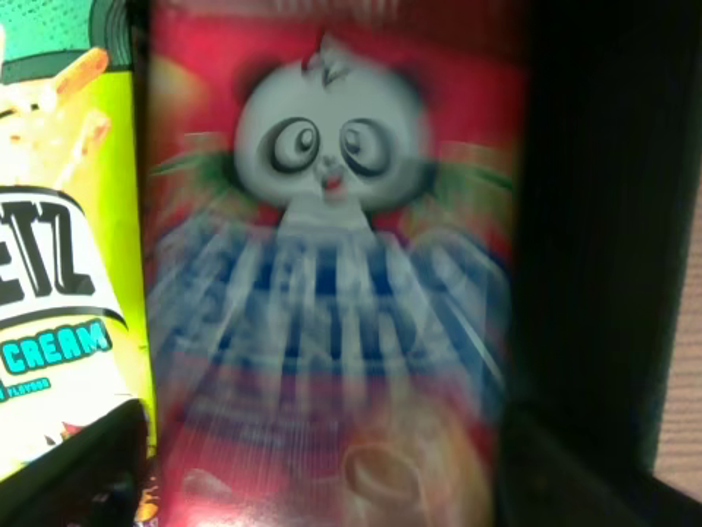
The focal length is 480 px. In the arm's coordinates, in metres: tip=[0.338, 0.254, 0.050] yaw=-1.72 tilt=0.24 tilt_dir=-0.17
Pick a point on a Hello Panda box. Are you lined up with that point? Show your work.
Hello Panda box: at (335, 109)
Spot straight below the gripper: (319, 435)
Gap right in the picture ≈ 0.003 m
Gap up in the picture ≈ 0.062 m
Picture right, in the arm's axes = (cos(yaw), sin(yaw)) = (cos(-1.72), sin(-1.72)) = (-0.149, -0.989)
Picture up, in the arm's axes = (-sin(yaw), cos(yaw)) = (0.989, -0.149)
Move = gap right × picture right + gap up × picture up = 0.003 × (-0.149, -0.989) + 0.062 × (0.989, -0.149) = (0.061, -0.012) m
New position = tip + move = (0.338, 0.254) + (0.061, -0.012) = (0.399, 0.242) m
Length of the move = √(0.061² + (-0.012)²) = 0.062 m
Lined up (within 0.02 m)? 0.062 ≥ 0.02, so no
